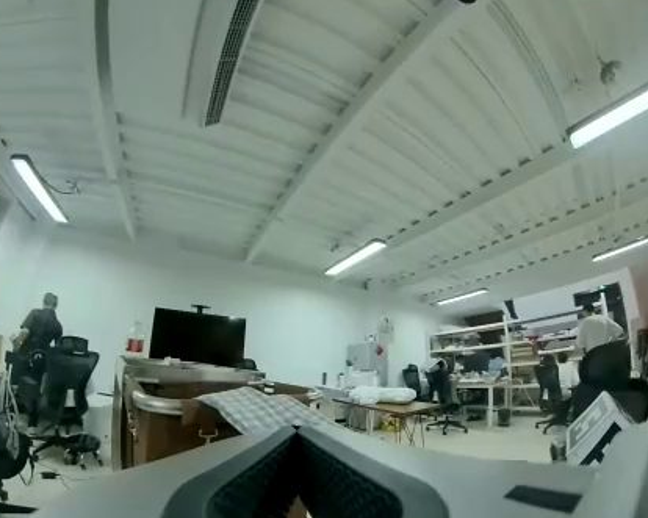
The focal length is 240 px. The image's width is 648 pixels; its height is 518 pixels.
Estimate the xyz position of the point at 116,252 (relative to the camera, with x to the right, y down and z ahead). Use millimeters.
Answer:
(-2917, -214, 2668)

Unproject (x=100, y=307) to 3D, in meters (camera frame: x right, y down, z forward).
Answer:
(-2.944, 0.519, 2.300)

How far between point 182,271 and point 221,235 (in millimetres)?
795

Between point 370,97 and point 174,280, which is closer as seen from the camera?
point 370,97

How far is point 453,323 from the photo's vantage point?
547.7 cm

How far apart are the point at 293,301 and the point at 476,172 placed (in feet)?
10.27

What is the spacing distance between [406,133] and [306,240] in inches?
79.40

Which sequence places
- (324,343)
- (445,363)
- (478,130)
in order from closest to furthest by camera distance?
(478,130), (445,363), (324,343)

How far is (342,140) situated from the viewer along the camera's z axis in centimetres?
184.2

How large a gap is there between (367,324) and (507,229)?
2973 millimetres

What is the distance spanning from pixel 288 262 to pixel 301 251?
0.45 meters

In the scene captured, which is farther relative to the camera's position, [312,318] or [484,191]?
[312,318]

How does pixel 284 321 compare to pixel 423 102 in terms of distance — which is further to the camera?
pixel 284 321

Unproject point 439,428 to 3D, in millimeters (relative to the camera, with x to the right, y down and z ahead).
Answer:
(2096, 2819, 3270)

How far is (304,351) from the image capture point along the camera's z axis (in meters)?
3.68

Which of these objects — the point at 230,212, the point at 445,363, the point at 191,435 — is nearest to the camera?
the point at 191,435

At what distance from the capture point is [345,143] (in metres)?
1.87

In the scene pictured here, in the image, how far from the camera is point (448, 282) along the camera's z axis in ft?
16.48

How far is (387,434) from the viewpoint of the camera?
296.3cm

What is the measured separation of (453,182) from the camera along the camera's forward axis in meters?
2.44

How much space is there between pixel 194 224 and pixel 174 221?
0.29m

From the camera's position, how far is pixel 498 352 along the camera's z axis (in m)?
4.52

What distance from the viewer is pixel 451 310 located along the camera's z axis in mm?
5592
